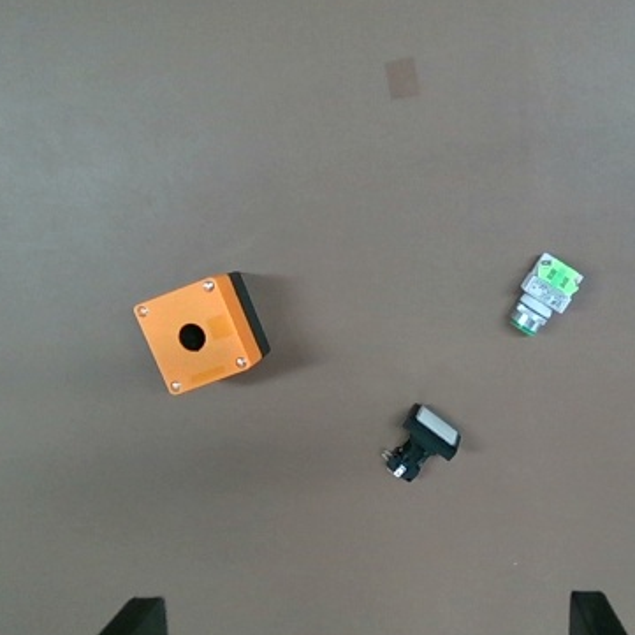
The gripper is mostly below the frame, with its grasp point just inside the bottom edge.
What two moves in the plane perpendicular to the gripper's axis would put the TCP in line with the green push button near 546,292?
right 11.5 centimetres, up 7.6 centimetres

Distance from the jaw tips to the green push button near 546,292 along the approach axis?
39.3 centimetres

